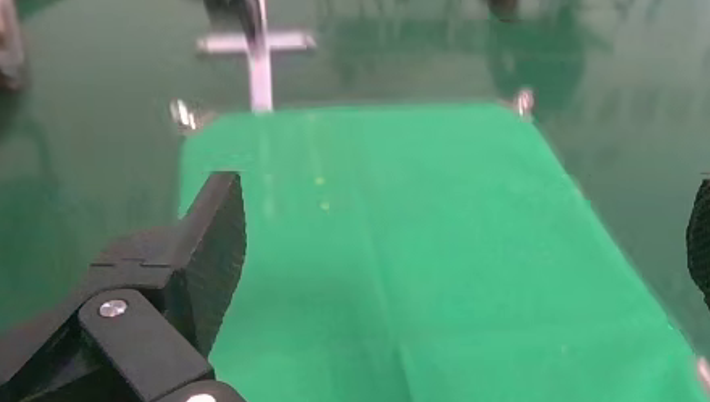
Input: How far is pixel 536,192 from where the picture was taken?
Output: It's about 859 millimetres away.
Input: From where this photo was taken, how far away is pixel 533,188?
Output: I'd say 866 millimetres.
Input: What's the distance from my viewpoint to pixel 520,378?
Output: The camera is 661 millimetres from pixel 520,378.
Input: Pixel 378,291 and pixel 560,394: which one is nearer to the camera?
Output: Pixel 560,394, it seems.
